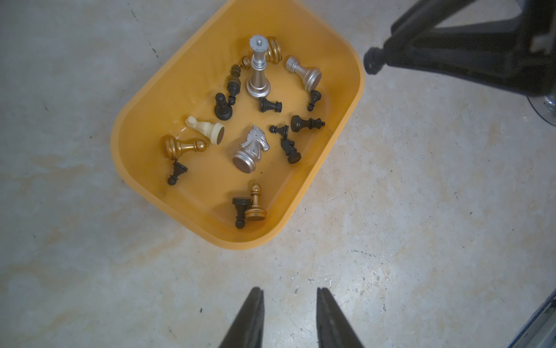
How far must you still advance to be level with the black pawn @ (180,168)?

approx. 5in

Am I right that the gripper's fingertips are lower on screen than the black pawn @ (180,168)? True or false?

true

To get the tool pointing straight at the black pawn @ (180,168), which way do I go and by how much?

left 4in; up 0in

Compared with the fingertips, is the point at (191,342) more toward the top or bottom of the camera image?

bottom

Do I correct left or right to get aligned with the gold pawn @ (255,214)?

left

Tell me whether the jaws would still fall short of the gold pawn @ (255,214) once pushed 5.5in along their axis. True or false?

false

